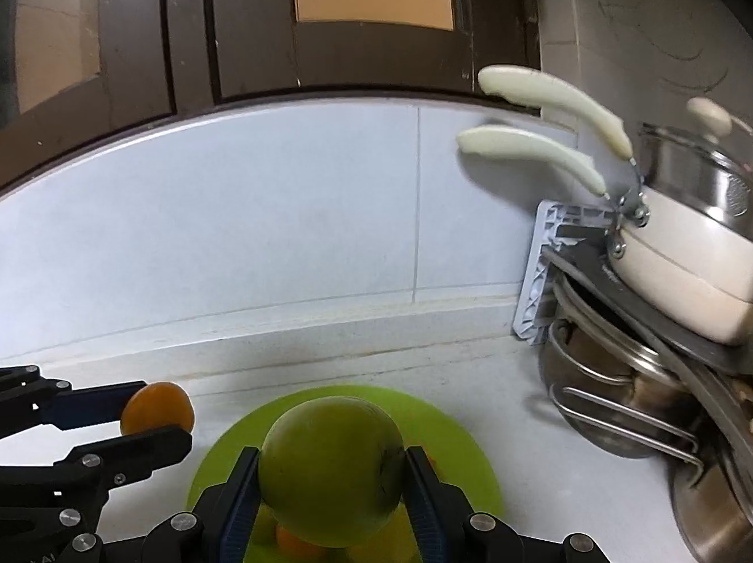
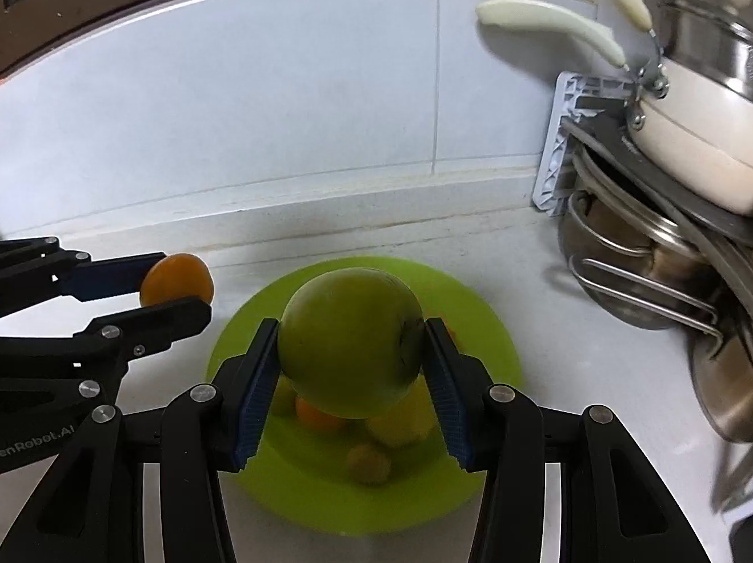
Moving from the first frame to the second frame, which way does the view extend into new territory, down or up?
down

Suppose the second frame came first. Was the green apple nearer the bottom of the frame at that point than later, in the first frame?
no

